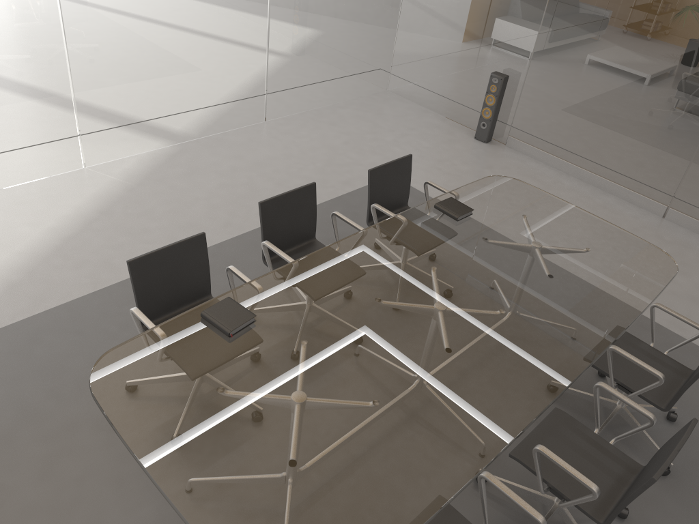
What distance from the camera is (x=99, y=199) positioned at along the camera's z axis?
4632 millimetres

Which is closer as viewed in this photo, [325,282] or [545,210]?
[325,282]

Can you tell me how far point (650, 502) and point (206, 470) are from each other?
2.25 metres

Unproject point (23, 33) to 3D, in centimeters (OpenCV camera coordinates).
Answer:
(-224, -157, 417)

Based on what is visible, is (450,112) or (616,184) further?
(450,112)

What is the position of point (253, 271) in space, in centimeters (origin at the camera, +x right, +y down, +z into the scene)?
(-66, 6, 414)

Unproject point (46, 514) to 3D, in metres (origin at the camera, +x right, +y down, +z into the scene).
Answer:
(-1.30, 1.09, 2.60)

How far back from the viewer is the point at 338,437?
222 cm

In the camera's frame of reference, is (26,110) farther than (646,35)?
No

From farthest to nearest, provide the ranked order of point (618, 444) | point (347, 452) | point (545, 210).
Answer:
1. point (545, 210)
2. point (618, 444)
3. point (347, 452)

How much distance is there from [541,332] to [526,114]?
150 inches

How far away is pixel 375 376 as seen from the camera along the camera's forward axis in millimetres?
2493

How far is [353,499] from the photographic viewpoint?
203cm

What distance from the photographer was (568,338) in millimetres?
2829

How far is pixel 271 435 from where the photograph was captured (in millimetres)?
2197

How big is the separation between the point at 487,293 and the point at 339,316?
790mm

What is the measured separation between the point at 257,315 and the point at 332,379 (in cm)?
49

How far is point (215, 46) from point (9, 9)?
5.51 feet

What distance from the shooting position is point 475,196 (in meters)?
3.85

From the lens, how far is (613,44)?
17.3 feet

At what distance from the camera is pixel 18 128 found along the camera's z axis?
14.6ft

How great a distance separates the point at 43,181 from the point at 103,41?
3.87 ft

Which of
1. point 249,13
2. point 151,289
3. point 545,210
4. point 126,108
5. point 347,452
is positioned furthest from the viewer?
point 249,13
